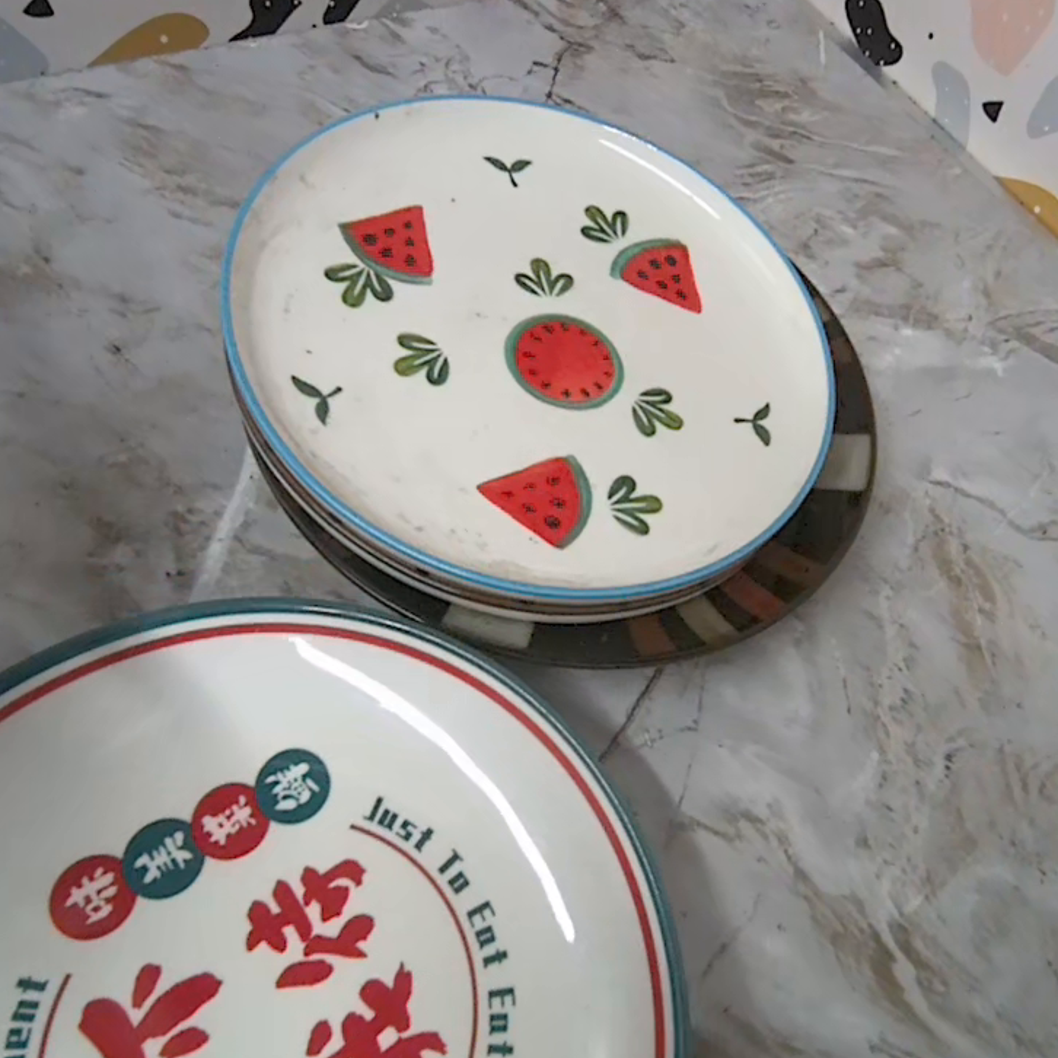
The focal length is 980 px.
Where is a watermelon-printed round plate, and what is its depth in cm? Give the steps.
Pixel: (520, 324)
Endpoints: (243, 208), (800, 502)
Size in pixels = √((800 - 243)² + (502 - 208)²) = 630 px
Real size ≈ 20.2 cm
Depth = focal length × real size / size in pixels = 980 × 20.2 / 630 = 31.4 cm
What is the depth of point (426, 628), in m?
0.283
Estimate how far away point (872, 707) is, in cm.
33.1
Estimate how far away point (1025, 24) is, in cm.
50.6
